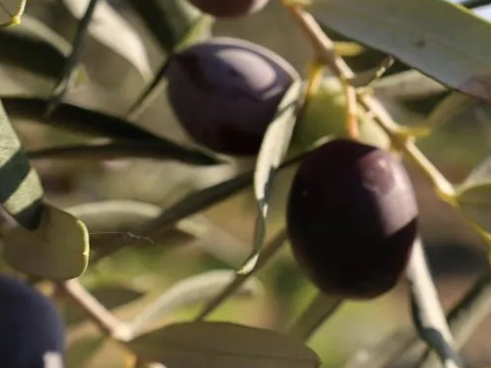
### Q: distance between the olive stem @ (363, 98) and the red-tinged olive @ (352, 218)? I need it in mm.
Approximately 24 mm

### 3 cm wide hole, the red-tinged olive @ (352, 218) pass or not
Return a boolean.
True

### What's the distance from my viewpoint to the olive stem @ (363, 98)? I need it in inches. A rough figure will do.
Approximately 9 in

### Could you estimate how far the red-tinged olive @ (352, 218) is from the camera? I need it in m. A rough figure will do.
Approximately 0.20 m

